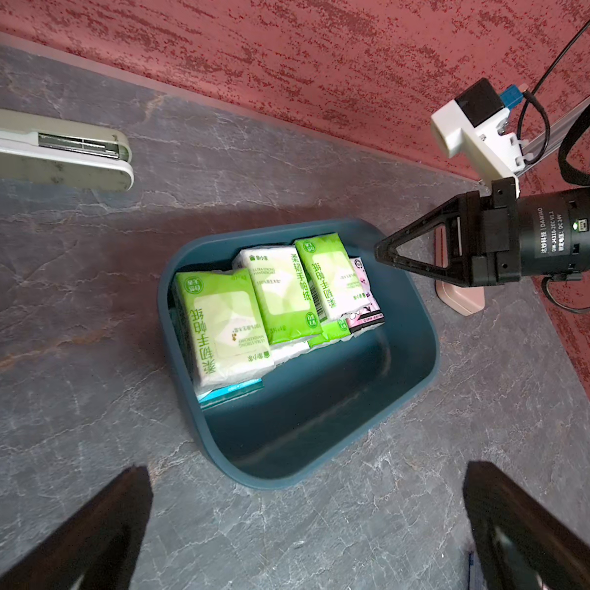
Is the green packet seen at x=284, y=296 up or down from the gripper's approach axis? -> down
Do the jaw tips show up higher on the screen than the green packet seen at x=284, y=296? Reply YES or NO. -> NO
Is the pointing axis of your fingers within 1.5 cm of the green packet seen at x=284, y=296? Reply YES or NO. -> NO
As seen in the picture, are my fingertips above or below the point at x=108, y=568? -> above
